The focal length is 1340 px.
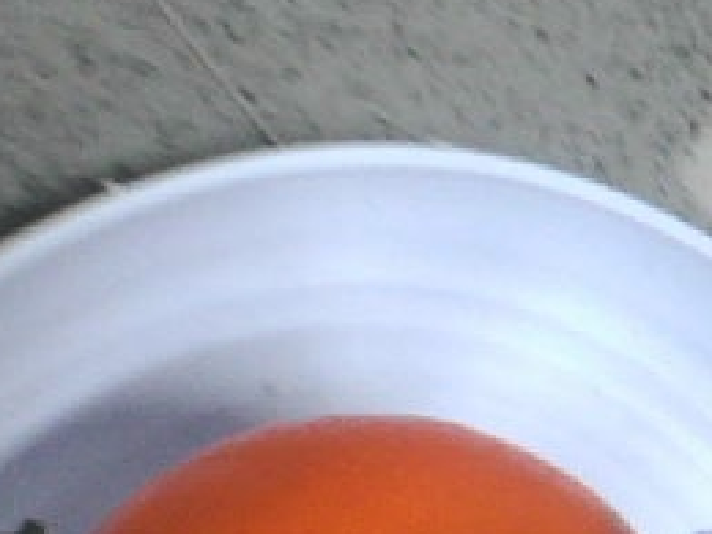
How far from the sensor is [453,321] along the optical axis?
192 millimetres

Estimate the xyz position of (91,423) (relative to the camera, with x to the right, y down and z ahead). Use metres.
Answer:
(-0.034, 0.020, 0.173)

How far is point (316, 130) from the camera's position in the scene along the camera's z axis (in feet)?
0.67

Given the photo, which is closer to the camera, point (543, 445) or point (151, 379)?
point (151, 379)

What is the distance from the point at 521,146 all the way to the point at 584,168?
1.2 cm

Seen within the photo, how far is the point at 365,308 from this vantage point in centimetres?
18.6

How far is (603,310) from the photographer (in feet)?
0.64

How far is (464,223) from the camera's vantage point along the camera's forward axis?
183 millimetres

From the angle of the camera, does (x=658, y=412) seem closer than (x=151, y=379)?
No

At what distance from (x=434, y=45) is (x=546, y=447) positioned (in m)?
0.07

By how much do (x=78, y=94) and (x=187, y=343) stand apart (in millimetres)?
40

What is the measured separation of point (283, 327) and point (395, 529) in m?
0.07

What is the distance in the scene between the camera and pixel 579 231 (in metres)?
0.19

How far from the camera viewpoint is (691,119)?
0.772ft

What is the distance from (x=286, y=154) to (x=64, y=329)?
0.113ft

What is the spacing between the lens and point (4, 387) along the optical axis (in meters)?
0.16

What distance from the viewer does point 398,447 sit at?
0.12 meters

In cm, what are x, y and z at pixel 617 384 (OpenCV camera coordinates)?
(3.9, 1.8, 20.2)

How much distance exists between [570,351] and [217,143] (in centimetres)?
6.0

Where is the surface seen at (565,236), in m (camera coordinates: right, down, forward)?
(0.029, -0.004, 0.187)
